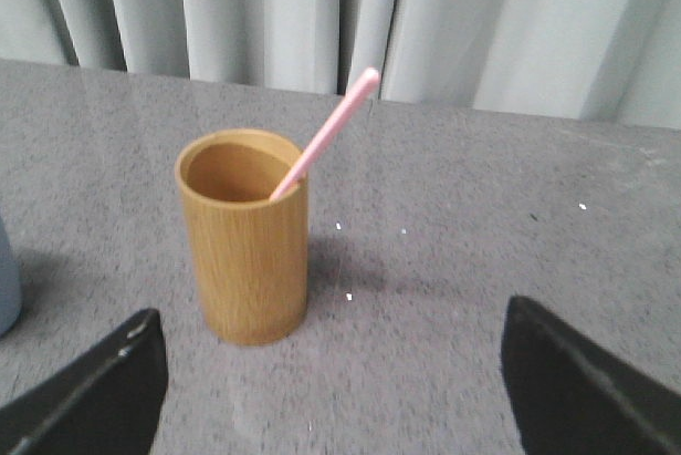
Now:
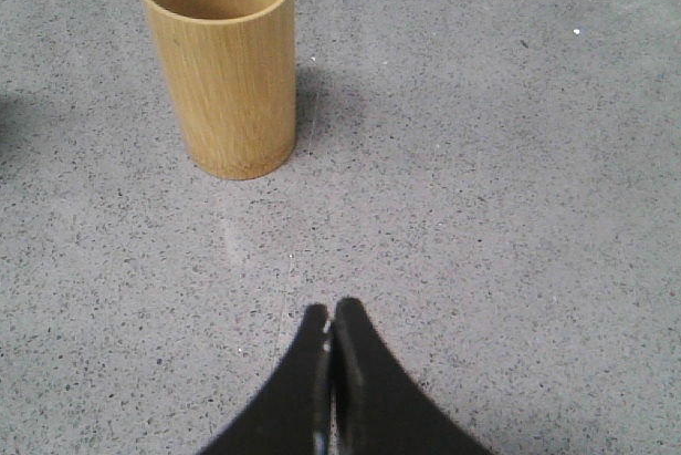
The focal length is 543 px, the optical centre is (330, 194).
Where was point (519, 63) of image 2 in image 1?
[529, 235]
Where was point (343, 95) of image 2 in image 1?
[365, 260]
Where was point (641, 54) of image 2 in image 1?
[647, 230]
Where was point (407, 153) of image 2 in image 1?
[426, 320]
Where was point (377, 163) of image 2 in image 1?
[397, 329]
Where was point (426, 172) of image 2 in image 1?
[445, 340]
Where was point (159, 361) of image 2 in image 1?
out of view
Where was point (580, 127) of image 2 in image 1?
[594, 300]
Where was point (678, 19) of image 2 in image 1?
[679, 197]
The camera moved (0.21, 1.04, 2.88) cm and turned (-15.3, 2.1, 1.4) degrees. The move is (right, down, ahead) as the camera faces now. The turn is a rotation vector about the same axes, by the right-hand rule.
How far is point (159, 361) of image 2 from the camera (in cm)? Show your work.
Match in image 1: out of view, so can't triangulate
Estimated depth ≈ 29.9 cm
